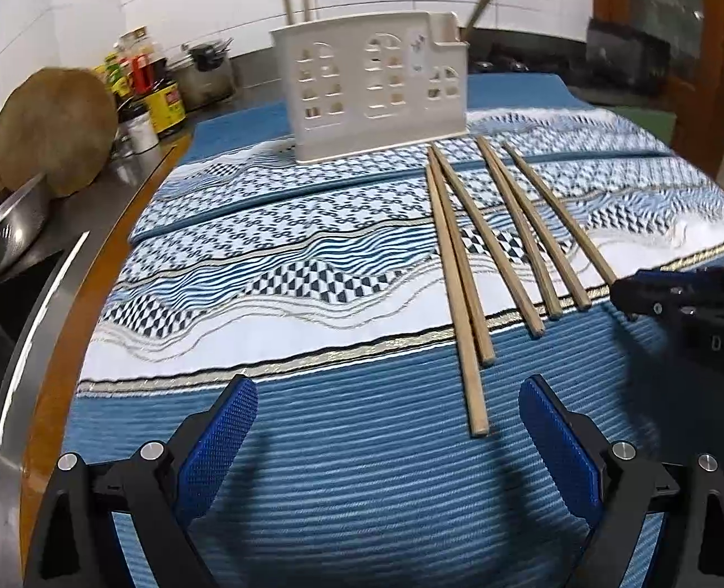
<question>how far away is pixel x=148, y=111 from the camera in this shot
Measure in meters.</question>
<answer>0.575</answer>
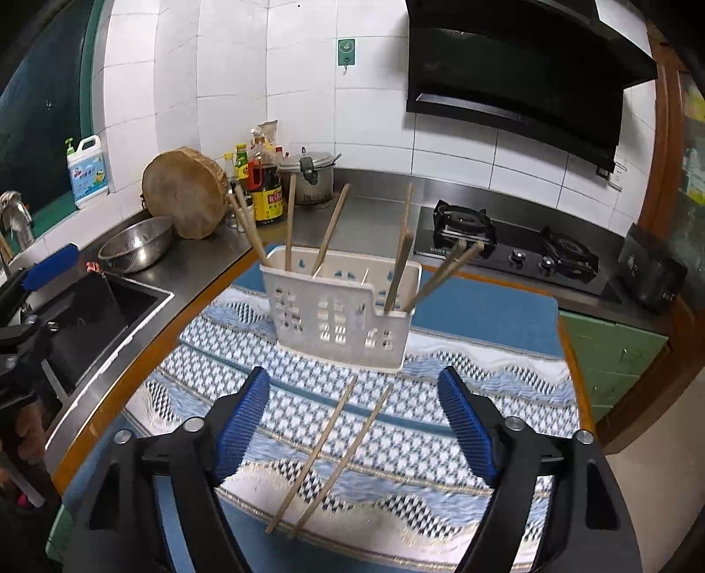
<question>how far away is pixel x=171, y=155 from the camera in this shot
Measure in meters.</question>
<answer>0.598</answer>
